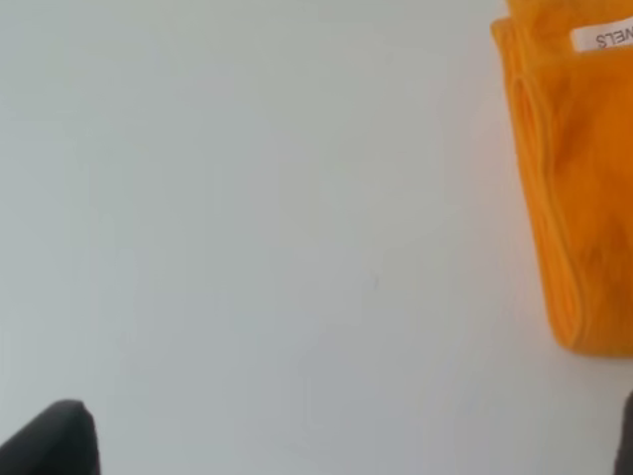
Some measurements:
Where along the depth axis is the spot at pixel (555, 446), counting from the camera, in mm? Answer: 388 millimetres
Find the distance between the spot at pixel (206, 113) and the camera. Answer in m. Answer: 0.417 metres
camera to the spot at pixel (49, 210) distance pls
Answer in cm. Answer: 39.9 centimetres
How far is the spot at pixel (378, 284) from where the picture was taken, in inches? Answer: 15.8 inches
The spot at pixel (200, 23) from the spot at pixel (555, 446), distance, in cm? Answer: 27.8 centimetres
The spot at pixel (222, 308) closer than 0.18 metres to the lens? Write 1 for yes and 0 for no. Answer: 0
